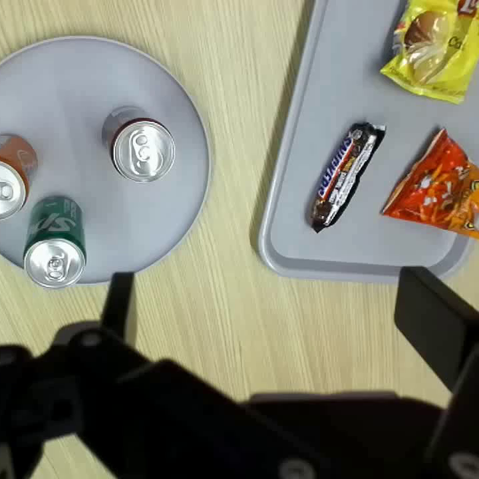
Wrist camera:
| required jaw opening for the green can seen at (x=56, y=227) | 2.0 in. |
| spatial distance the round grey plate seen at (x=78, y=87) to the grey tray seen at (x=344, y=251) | 15.1 in. |
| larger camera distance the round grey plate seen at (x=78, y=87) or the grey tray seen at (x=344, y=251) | The grey tray. |
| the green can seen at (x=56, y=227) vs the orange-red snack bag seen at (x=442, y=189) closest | The green can. |
